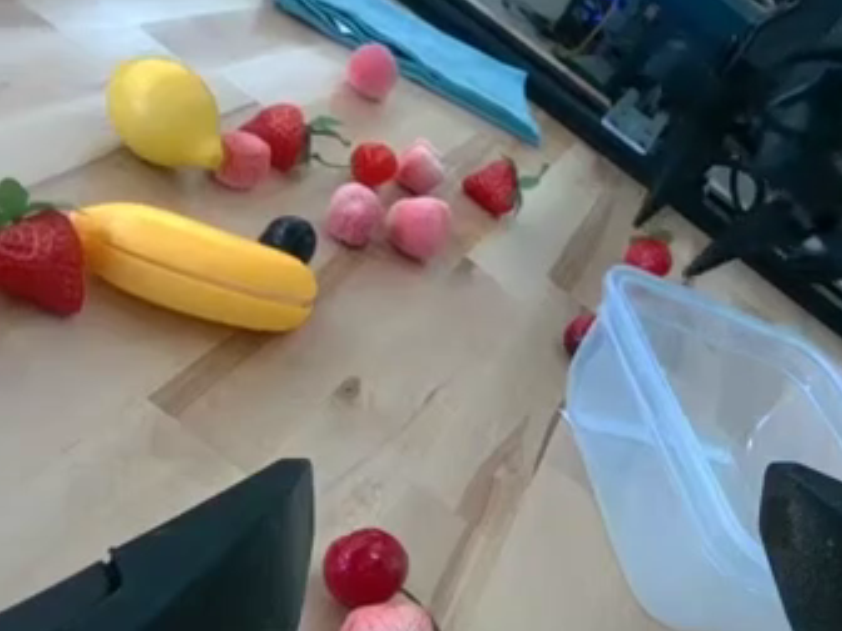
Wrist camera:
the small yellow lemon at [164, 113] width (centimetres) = 5.4
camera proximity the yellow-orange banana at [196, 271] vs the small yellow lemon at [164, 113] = yellow-orange banana
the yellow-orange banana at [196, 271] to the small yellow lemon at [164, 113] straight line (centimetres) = 11.9
